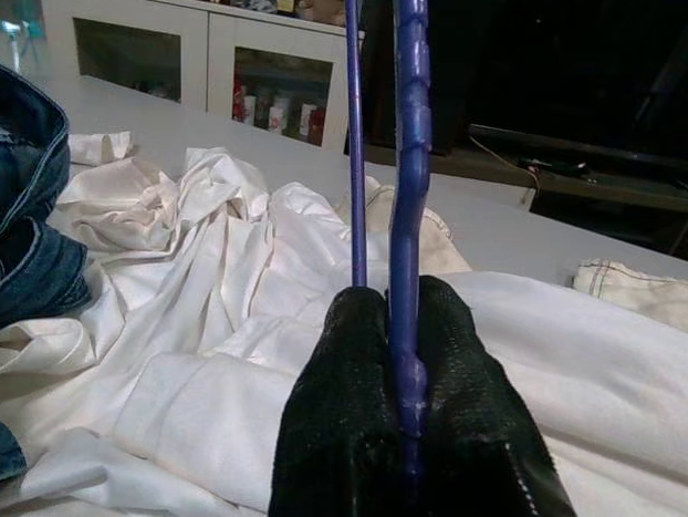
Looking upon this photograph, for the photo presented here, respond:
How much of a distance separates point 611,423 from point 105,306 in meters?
0.28

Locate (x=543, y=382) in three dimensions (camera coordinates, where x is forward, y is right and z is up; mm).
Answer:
(166, 74, -46)

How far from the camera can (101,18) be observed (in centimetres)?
106.0

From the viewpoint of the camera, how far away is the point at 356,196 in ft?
0.48

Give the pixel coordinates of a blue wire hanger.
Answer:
(409, 158)

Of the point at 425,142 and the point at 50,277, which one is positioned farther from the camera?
the point at 50,277

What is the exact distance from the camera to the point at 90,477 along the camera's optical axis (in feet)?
0.51

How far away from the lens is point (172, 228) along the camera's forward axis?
37.4 centimetres

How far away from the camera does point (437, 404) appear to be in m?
0.06

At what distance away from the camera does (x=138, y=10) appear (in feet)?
3.46

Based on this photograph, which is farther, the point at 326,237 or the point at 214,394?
the point at 326,237

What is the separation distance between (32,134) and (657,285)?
0.51 m

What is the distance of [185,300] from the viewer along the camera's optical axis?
0.30 m

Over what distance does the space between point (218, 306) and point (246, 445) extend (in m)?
0.15

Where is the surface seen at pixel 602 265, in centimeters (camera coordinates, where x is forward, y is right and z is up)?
(45.0, 26.1, -0.7)

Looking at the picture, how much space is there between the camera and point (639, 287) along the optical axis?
0.41m

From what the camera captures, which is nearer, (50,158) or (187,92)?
(50,158)

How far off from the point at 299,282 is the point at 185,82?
3.328 ft
